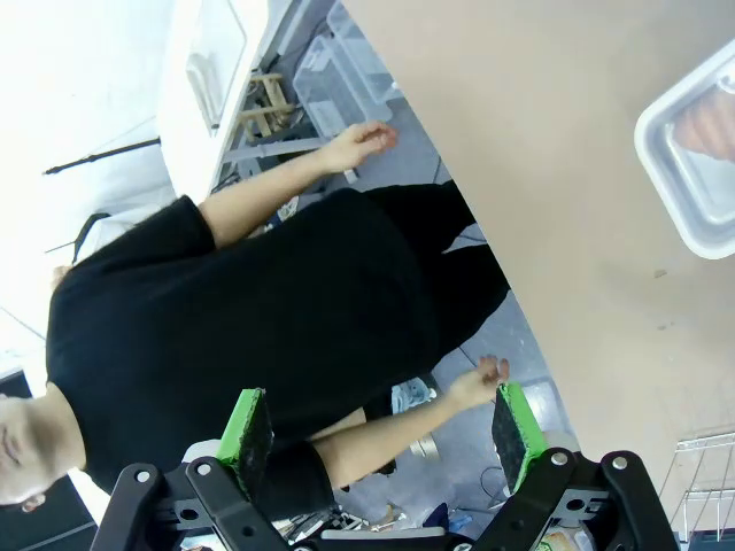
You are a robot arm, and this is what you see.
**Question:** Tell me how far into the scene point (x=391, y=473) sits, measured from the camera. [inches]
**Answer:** 108.3 in

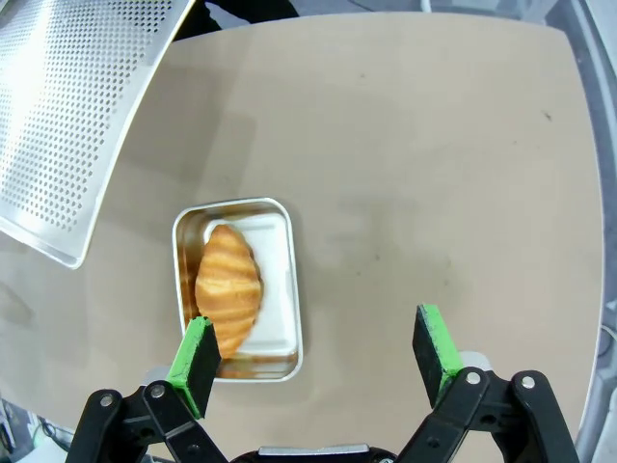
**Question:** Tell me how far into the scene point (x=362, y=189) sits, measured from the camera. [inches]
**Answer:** 14.8 in

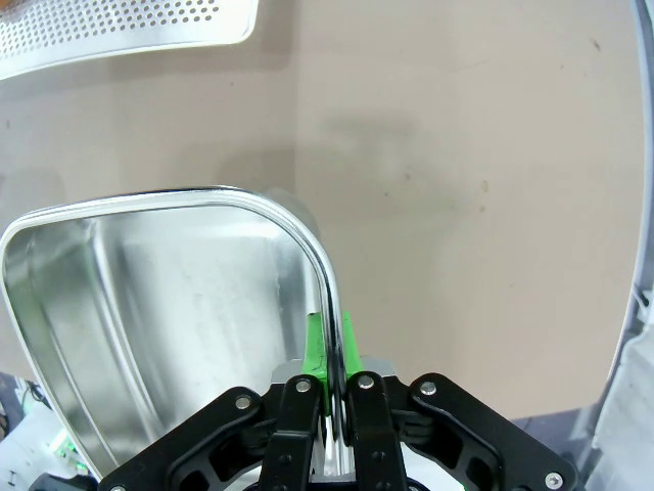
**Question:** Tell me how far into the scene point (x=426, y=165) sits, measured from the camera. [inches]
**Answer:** 13.4 in

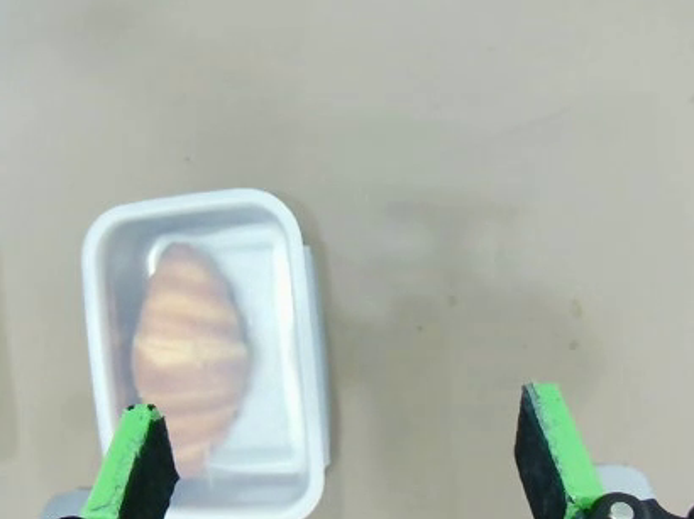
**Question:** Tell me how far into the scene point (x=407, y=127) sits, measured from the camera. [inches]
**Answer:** 14.9 in

